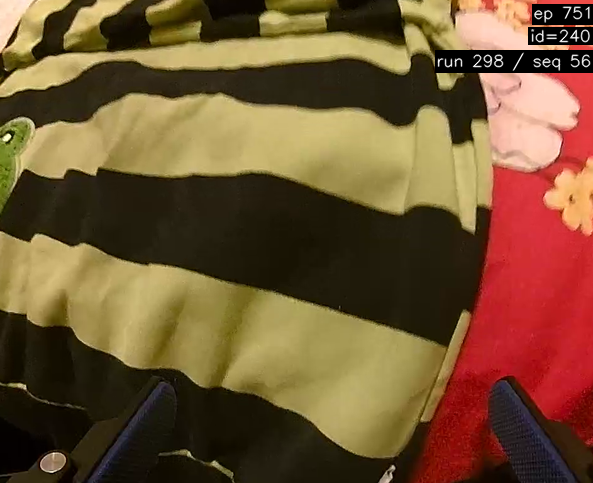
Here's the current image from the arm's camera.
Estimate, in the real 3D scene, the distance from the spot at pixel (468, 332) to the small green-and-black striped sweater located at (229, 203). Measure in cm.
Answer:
About 10.1 cm
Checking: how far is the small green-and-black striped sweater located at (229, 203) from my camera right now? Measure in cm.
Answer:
About 14.9 cm
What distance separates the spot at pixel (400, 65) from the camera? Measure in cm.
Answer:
About 17.0 cm
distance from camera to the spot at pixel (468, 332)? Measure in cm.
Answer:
About 12.5 cm
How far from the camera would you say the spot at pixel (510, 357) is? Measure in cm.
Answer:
About 11.8 cm
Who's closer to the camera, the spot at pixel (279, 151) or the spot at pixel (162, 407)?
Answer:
The spot at pixel (162, 407)
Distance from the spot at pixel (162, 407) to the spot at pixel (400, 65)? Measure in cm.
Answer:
About 17.4 cm
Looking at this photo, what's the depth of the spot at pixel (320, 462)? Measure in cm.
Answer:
About 11.7 cm
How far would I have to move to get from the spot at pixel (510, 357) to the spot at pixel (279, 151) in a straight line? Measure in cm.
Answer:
About 11.7 cm
